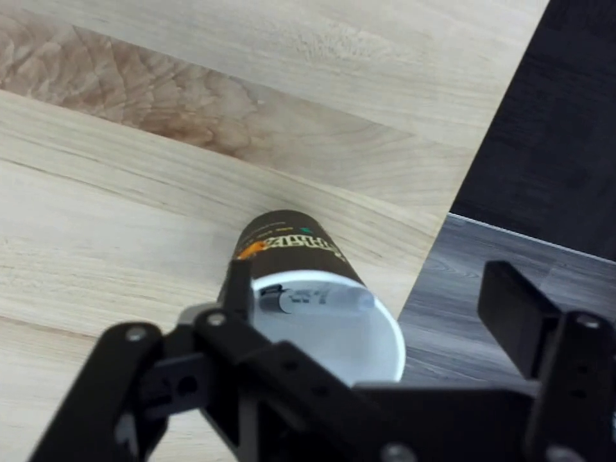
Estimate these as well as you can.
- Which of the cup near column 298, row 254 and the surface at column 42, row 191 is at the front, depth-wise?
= cup near column 298, row 254
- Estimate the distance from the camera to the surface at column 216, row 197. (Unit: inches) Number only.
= 11
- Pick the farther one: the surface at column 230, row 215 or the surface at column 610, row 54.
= surface at column 610, row 54
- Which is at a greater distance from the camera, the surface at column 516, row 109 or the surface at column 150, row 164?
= surface at column 516, row 109
